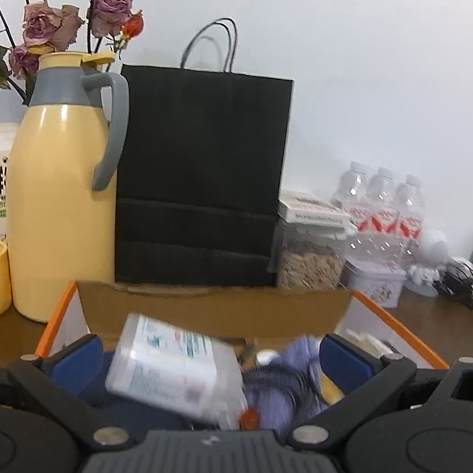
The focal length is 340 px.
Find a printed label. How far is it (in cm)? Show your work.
Pixel: (172, 367)
Opposite edges: (130, 354), (216, 380)
Apparent span = sqrt((216 - 130)**2 + (380 - 354)**2) = 90 px
Real span ~ 5.6 cm
Distance = focal length * real span / apparent span = 340 * 5.6 / 90 = 21.2 cm
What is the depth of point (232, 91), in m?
0.445
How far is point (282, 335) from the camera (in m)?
0.395
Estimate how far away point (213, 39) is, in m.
0.509
